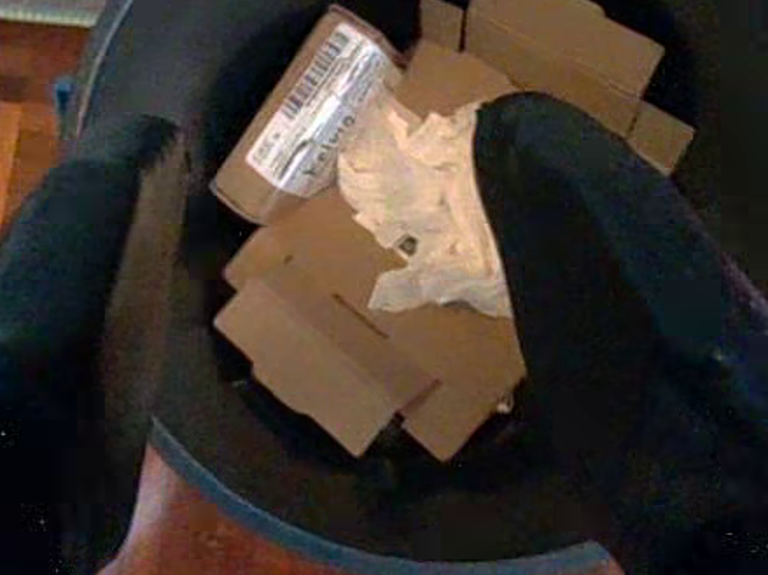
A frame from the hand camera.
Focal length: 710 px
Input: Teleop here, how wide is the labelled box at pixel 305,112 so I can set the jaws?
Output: roughly 4.6 cm
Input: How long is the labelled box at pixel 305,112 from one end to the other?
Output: About 12.4 cm, I think.
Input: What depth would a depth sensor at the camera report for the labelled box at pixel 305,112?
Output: Somewhere near 38.1 cm.
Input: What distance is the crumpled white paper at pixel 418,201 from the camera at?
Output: About 37.8 cm.
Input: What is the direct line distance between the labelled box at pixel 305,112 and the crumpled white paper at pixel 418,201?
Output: The distance is about 7.7 cm.
